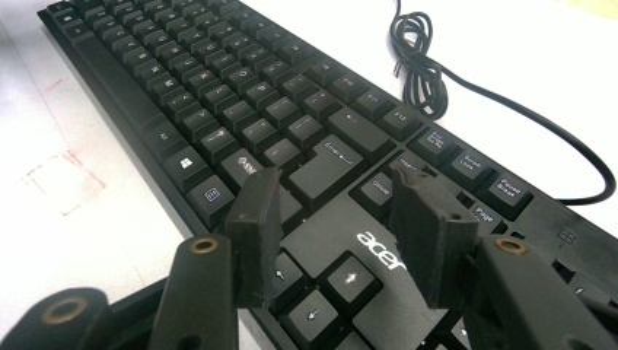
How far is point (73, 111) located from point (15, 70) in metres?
0.074

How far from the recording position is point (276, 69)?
189 millimetres

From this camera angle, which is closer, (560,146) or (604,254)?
(604,254)

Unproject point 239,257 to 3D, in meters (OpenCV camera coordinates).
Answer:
(-0.016, 0.019, 0.074)

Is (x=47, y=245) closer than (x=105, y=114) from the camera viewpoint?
Yes

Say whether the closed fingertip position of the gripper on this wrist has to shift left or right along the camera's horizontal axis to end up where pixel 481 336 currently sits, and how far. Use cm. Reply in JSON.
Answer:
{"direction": "right", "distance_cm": 2.8}

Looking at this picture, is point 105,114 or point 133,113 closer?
point 133,113

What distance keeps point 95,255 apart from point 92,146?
0.073 metres

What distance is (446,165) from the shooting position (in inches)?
5.79

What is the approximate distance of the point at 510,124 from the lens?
0.194 metres

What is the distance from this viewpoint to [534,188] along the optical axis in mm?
141

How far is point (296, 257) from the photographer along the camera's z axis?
0.414 feet

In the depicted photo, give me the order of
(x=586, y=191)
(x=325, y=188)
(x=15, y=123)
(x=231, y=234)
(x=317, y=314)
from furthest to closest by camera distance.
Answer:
(x=15, y=123)
(x=586, y=191)
(x=325, y=188)
(x=317, y=314)
(x=231, y=234)

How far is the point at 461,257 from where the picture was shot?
73 millimetres

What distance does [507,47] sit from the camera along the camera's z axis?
0.243 m

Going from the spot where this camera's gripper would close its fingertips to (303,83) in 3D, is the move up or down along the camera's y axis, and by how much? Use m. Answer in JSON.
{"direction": "up", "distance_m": 0.060}

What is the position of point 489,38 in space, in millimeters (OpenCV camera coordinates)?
(145, -109, 250)

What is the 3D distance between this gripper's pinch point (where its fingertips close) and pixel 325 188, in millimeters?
28

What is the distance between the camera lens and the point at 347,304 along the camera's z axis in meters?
0.113

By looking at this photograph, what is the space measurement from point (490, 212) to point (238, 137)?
12.3 centimetres

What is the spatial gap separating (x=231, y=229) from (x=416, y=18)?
0.246m

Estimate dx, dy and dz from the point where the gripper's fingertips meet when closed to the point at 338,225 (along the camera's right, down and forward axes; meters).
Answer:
(0.004, 0.013, 0.022)

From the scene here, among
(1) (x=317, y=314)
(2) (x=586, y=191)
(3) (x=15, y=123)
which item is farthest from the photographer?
(3) (x=15, y=123)

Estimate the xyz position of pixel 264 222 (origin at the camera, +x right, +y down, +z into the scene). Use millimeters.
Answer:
(-10, 11, 75)

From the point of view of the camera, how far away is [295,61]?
197 millimetres

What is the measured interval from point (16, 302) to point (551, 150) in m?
0.277

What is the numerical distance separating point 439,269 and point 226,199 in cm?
9.4
